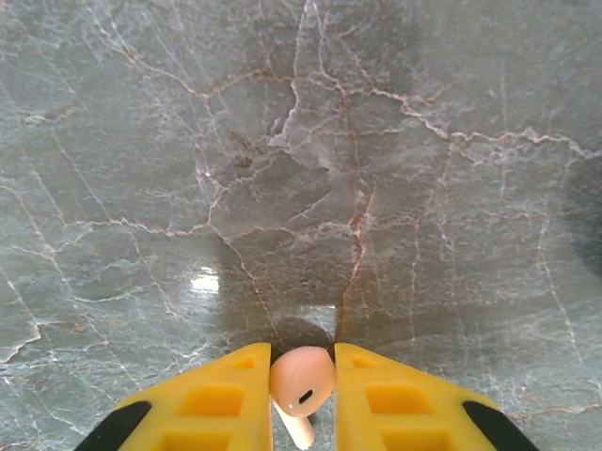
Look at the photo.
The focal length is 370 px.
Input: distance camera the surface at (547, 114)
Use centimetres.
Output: 7 centimetres.
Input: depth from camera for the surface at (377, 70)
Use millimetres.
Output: 67 millimetres.
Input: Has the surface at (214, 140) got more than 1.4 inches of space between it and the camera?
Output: Yes.
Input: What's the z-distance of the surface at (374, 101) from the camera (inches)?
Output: 3 inches.
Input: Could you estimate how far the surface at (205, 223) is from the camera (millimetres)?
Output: 81 millimetres.
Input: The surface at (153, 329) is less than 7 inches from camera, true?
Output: Yes.
